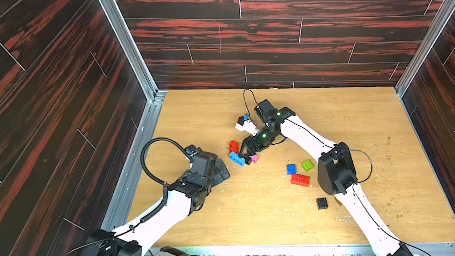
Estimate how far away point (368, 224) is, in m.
0.677
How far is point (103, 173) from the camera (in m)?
0.899
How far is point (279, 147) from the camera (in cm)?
104.0
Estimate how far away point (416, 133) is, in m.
1.133
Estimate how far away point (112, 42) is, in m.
0.964
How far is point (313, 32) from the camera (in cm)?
99.6
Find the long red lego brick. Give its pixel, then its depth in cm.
(299, 179), 93.1 cm
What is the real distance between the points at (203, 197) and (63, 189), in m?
0.411
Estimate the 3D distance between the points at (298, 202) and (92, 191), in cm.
68.2
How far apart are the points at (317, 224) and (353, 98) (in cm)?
62.1
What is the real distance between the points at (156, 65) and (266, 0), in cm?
56.4
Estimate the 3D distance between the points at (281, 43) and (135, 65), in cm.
62.5
